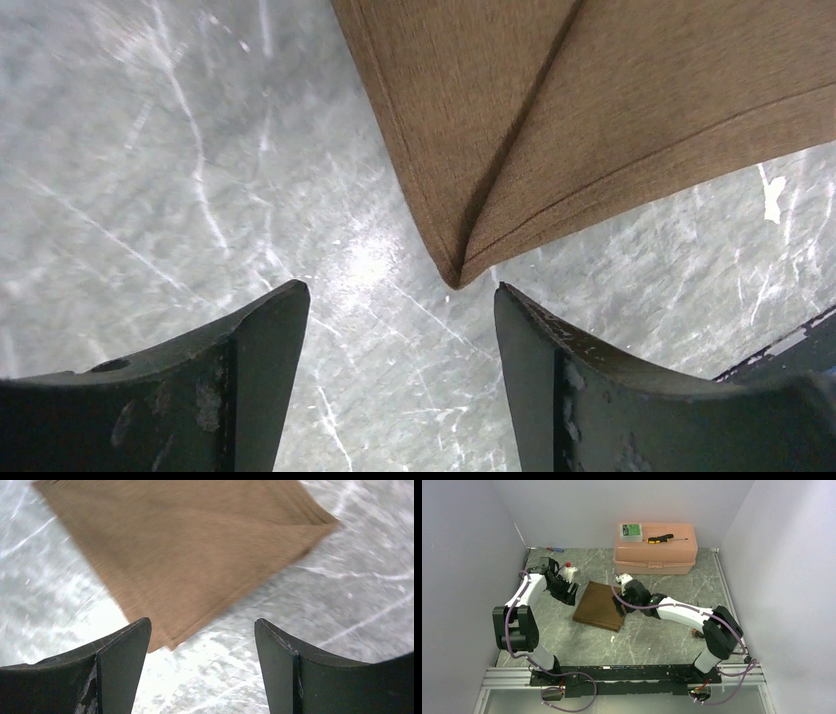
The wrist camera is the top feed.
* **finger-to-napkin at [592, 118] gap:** 14.3cm.
